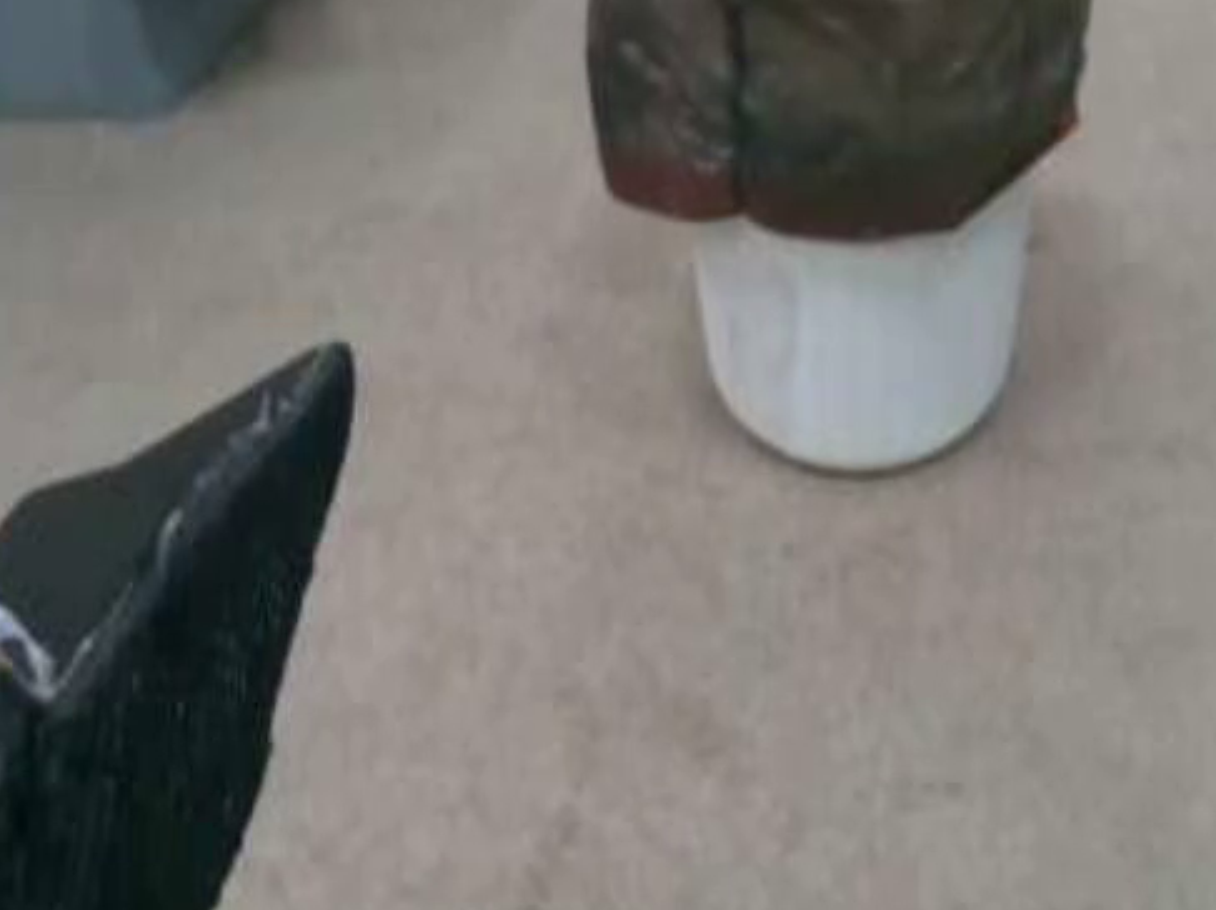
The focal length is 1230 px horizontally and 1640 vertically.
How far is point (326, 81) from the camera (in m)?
1.081
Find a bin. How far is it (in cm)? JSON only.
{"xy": [849, 106], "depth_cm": 58.4}
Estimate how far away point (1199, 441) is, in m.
0.714
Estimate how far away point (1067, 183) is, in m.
0.897
